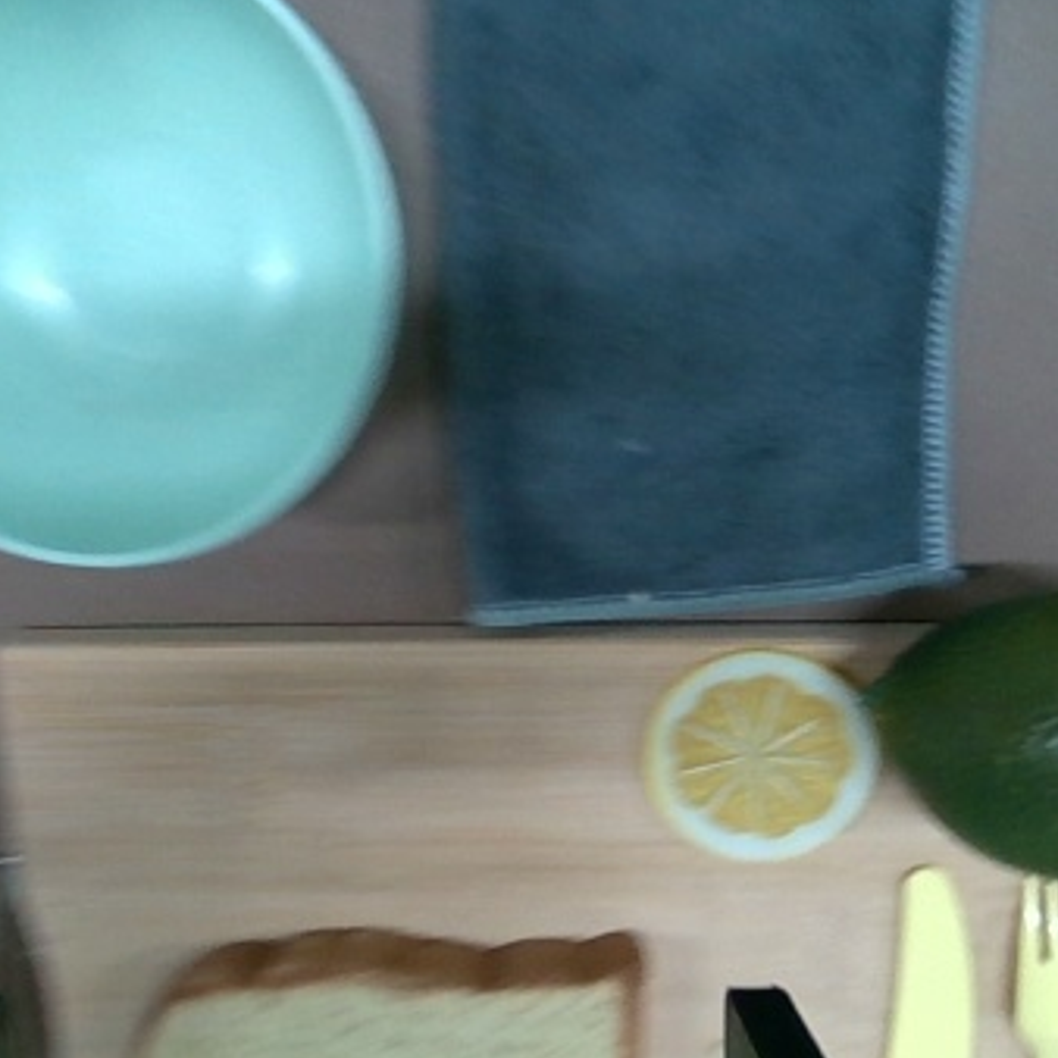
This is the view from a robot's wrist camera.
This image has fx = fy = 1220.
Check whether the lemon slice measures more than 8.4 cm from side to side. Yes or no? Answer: No
